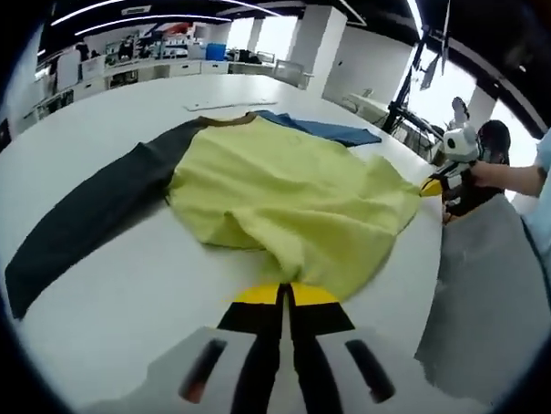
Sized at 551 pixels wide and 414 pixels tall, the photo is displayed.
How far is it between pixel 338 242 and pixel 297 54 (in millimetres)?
4791

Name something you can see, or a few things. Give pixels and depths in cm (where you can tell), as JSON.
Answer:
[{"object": "dark sleeve", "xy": [92, 207]}, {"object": "white table", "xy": [119, 298]}, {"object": "pale strip", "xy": [217, 104], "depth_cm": 42.7}, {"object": "blue sleeve", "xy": [321, 128], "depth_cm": 45.3}]

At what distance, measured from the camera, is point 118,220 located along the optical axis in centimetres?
14.6

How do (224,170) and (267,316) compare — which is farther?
(224,170)

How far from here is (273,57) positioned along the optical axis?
3551mm

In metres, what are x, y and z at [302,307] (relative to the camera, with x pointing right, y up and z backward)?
(0.013, -0.048, -0.083)

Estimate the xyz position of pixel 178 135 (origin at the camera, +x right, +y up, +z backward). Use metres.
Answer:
(-0.158, 0.115, -0.269)

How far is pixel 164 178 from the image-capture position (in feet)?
0.59

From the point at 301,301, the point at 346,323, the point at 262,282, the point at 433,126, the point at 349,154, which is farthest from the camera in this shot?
the point at 433,126

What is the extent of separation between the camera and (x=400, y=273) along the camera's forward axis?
18.2cm

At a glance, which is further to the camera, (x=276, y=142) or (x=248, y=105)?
(x=248, y=105)

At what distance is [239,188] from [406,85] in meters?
1.08

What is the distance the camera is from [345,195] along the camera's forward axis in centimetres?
24.3

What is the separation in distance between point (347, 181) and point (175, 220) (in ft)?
0.81

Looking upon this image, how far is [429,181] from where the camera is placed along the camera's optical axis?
28.6 cm

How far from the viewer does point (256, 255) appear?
164 millimetres

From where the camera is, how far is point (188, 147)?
0.833 ft

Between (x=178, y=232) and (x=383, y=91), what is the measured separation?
16.746ft
